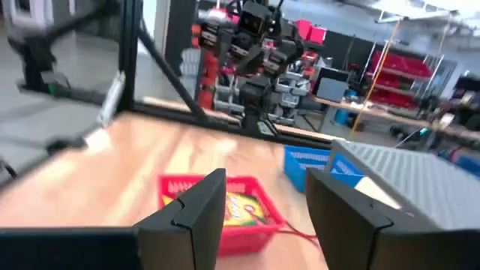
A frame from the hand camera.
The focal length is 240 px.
Q1. what's the forward distance to the red basket @ (244, 240) from the fingertips along the tool axis
Answer in a sentence.
A1. Only counting the approach direction, the red basket @ (244, 240) is forward of the fingertip plane by 14.0 centimeters.

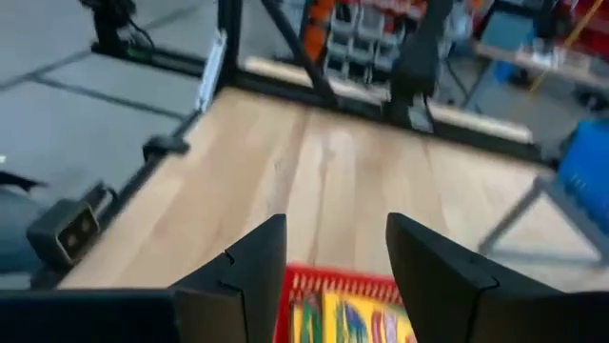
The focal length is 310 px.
Q2. what's the forward distance to the blue basket @ (584, 166) from the fingertips along the tool axis
Answer in a sentence.
A2. Only counting the approach direction, the blue basket @ (584, 166) is forward of the fingertip plane by 19.7 centimeters.

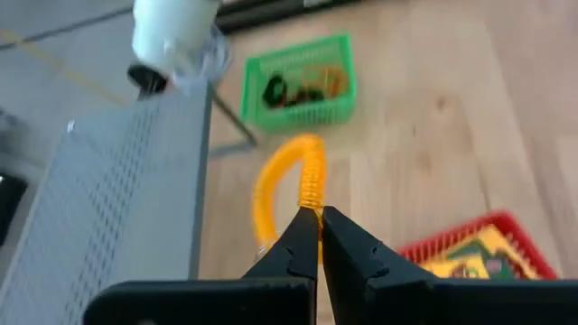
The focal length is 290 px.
Q3. what's the forward distance to the red basket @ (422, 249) from the fingertips along the tool axis
Answer in a sentence.
A3. Only counting the approach direction, the red basket is forward of the fingertip plane by 12.1 centimeters.

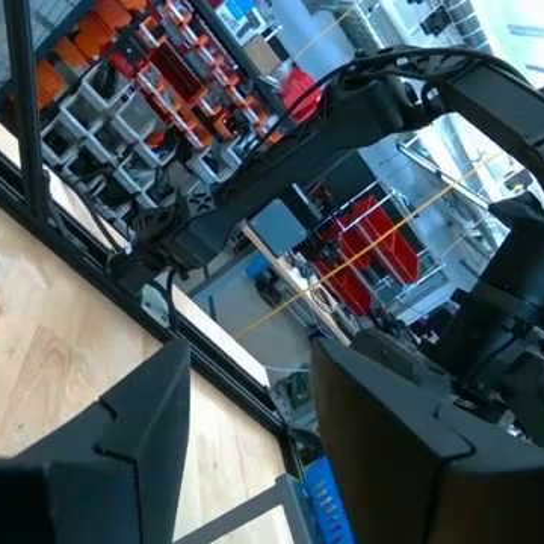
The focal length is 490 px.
Q4. what's the forward distance to the blue basket @ (318, 476) from the fingertips along the tool axis
Answer in a sentence.
A4. Only counting the approach direction, the blue basket @ (318, 476) is forward of the fingertip plane by 20.6 centimeters.

